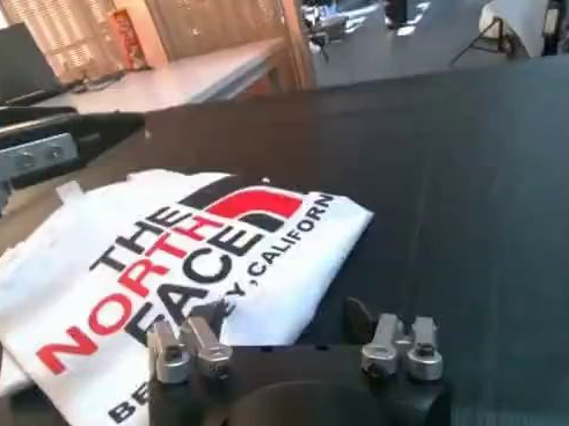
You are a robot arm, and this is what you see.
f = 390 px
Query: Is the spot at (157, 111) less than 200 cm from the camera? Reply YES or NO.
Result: YES.
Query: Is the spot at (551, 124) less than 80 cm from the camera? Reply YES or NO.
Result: YES.
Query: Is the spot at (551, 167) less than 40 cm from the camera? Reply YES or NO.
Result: YES.
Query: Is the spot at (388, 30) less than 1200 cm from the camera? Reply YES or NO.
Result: YES.
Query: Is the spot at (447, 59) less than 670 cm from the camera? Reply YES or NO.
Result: YES.
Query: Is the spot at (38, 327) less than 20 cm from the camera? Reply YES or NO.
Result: NO.
